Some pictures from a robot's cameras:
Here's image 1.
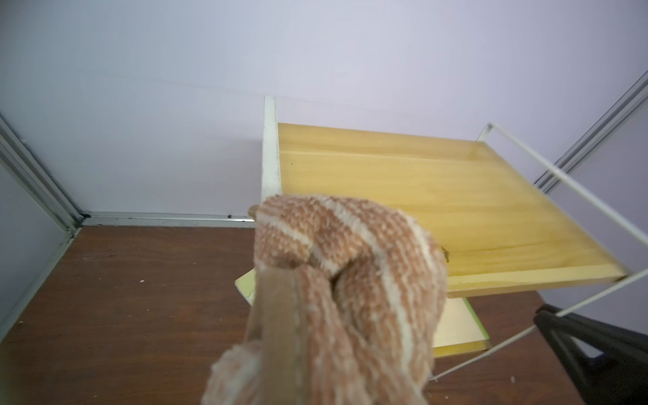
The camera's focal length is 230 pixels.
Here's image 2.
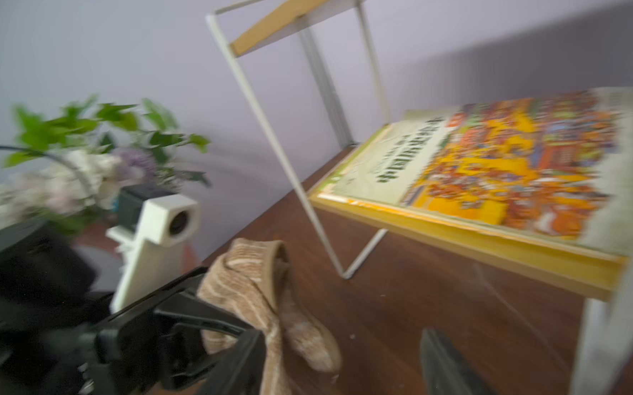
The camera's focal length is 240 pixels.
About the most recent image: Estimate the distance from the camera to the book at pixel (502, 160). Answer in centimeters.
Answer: 20.0 cm.
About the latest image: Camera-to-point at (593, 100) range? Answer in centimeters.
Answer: 20.4 cm.
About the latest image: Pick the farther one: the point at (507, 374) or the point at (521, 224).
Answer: The point at (507, 374).
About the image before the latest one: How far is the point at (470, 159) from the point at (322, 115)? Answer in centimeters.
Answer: 28.8 cm.
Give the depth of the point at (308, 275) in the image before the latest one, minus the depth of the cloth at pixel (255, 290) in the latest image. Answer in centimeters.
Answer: -11.4 cm.
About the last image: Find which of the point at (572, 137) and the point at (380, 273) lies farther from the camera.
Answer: The point at (380, 273).
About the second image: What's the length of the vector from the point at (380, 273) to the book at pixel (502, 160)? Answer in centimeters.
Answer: 24.5 cm.
